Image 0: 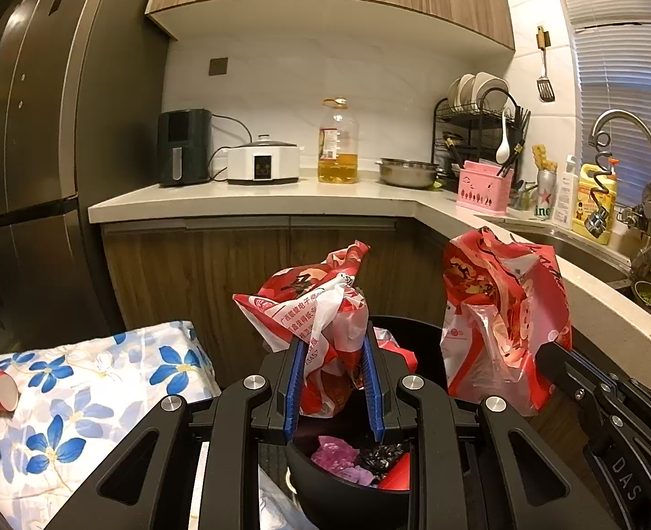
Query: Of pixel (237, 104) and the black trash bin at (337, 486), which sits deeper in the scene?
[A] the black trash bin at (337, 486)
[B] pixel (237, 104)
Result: B
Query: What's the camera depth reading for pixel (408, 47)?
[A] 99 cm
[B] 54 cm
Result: A
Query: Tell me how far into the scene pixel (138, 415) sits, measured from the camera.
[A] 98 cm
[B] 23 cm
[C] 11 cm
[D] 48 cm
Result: B
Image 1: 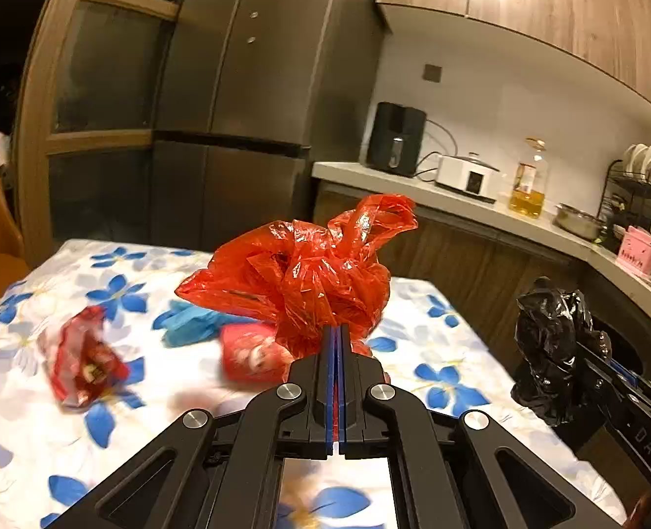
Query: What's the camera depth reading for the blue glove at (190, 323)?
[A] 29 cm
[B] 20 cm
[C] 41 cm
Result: A
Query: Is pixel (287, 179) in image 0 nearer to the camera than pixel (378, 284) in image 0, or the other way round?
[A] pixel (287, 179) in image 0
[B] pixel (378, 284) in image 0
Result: B
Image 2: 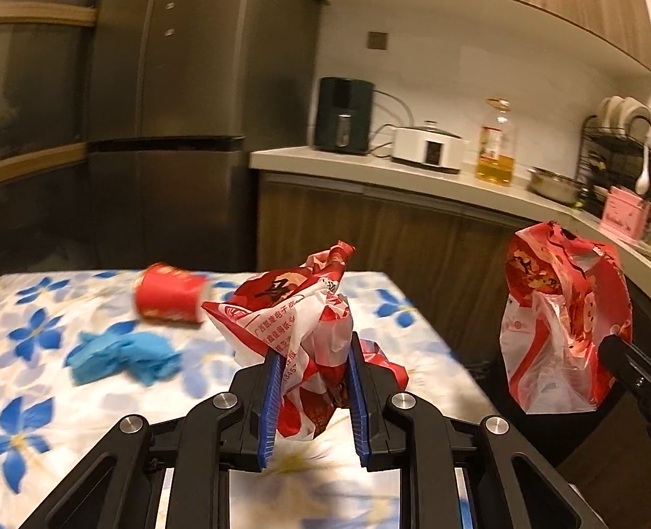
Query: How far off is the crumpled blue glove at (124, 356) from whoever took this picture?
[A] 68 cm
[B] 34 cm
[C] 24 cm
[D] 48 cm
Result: C
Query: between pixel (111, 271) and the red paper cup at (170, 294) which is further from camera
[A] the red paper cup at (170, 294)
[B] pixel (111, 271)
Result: B
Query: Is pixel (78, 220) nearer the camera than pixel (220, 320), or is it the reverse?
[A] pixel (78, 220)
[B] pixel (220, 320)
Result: B
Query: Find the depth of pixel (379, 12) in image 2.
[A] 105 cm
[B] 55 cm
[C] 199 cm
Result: A
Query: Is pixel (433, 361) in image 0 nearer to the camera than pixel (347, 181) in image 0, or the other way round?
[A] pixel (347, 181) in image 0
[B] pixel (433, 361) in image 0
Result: B
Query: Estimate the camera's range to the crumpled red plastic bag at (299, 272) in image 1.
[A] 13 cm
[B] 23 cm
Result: A
